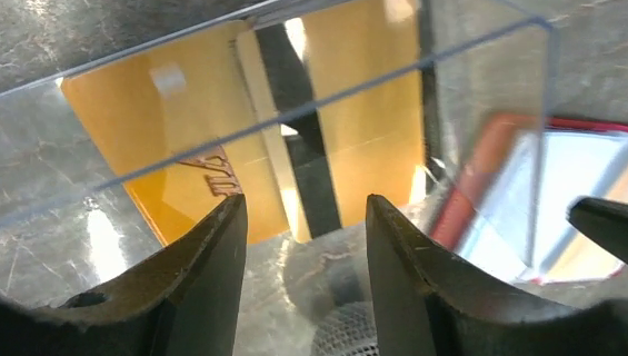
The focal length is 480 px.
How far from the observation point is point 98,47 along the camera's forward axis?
0.446 feet

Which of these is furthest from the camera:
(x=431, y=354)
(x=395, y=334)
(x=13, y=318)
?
(x=395, y=334)

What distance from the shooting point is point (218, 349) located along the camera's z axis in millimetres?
103

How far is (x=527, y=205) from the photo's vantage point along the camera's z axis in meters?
0.229

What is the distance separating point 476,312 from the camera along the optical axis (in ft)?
0.220

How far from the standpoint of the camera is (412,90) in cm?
17.5

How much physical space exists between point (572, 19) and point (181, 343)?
18.2 cm

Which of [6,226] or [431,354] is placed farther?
[6,226]

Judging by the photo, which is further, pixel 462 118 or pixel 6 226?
pixel 462 118

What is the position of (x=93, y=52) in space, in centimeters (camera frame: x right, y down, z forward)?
(-6.4, -3.6, 13.6)

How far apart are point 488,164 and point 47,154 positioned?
0.565 ft

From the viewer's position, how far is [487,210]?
0.222m

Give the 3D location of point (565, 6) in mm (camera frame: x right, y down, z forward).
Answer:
(94, -65, 176)

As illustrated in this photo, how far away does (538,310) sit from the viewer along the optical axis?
0.065m

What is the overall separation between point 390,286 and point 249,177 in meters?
0.082

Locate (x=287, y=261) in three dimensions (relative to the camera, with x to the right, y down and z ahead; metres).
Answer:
(-0.012, 0.037, 0.214)

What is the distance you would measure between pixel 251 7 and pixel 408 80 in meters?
0.063

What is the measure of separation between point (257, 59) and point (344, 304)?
14.6 cm

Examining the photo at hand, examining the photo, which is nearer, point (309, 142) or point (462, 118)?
point (309, 142)

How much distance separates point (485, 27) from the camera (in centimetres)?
17.1

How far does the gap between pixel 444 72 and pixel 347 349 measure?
0.126 m

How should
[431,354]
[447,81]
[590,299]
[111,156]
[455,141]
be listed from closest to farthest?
1. [431,354]
2. [111,156]
3. [447,81]
4. [455,141]
5. [590,299]

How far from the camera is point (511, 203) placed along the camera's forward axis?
223 mm
